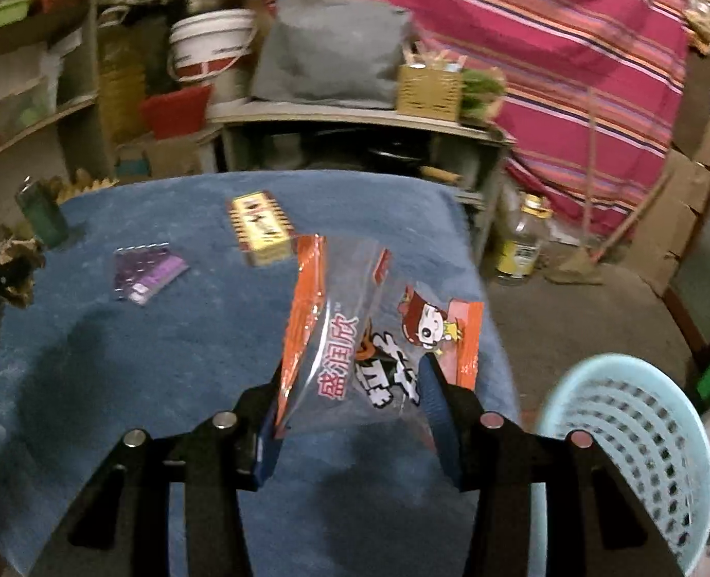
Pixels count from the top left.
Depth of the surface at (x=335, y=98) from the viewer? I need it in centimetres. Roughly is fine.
It's about 73 cm away.
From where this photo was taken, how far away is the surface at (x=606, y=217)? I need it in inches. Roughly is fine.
Somewhere near 42 in.
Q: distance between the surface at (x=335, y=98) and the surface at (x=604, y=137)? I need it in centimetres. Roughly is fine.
approx 108 cm
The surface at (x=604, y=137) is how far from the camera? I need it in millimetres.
Somewhere near 877 mm.
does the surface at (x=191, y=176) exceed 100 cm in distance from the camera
No.
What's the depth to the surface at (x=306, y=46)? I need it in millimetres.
Depth: 642 mm.
